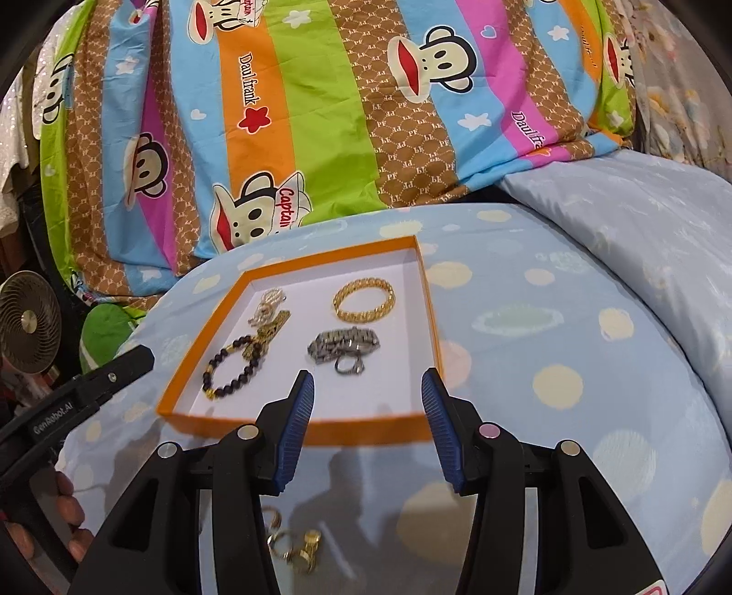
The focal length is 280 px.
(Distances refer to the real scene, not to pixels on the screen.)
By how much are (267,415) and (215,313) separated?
0.213 m

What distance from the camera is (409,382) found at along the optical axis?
18.0 centimetres

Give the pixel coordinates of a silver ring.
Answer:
[349,366]

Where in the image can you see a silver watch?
(344, 343)

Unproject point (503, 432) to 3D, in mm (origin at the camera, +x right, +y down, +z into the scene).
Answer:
(41, 37, 73)

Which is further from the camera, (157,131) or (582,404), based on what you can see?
(157,131)

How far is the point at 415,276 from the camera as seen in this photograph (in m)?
0.275

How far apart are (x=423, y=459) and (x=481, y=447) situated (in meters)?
0.076

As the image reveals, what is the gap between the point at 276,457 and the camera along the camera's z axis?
0.226 ft

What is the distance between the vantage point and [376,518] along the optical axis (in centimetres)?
11.3

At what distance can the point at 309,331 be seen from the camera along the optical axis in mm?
247

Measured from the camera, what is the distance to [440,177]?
0.425 metres

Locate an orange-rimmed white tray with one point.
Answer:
[427,297]

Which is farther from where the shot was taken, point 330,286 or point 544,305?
point 330,286

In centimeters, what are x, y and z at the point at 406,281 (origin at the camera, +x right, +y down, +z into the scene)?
(3.7, -2.6, 27.0)

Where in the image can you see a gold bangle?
[364,300]

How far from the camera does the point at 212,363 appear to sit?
0.758 ft

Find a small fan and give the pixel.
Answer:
(27,321)

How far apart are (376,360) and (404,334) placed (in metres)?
0.031

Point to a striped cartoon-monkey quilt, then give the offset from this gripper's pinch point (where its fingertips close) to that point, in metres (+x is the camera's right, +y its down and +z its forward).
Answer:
[320, 115], offset (-0.092, -0.407, 0.317)

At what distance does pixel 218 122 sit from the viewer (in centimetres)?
42.7

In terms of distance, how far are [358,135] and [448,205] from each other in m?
0.212

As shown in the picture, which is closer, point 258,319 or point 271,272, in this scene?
point 258,319
